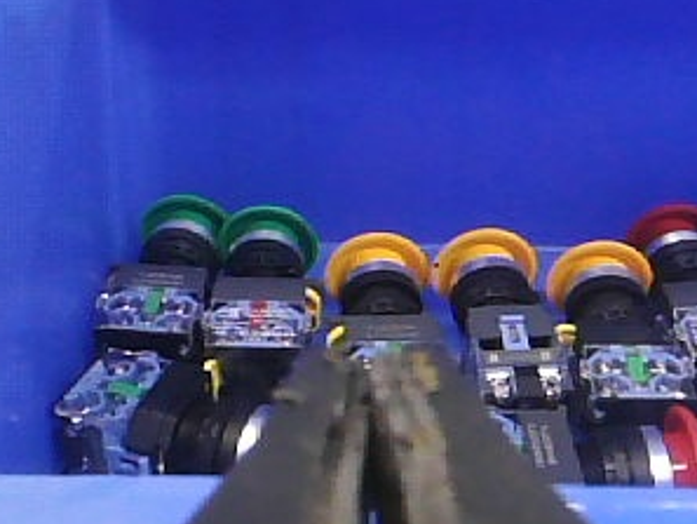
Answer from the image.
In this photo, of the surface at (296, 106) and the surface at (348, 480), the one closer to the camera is the surface at (348, 480).
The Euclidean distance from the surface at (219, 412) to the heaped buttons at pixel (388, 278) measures 82 mm.
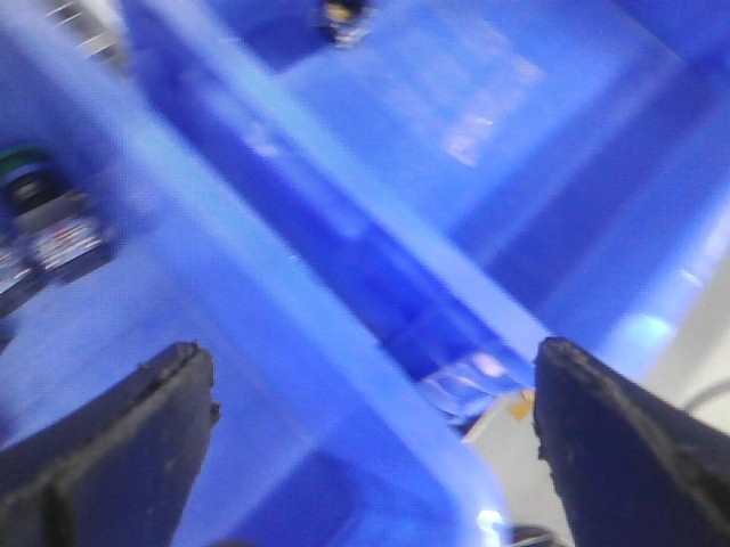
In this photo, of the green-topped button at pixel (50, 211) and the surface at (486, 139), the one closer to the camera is the green-topped button at pixel (50, 211).
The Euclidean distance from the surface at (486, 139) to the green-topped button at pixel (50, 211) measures 323 mm.
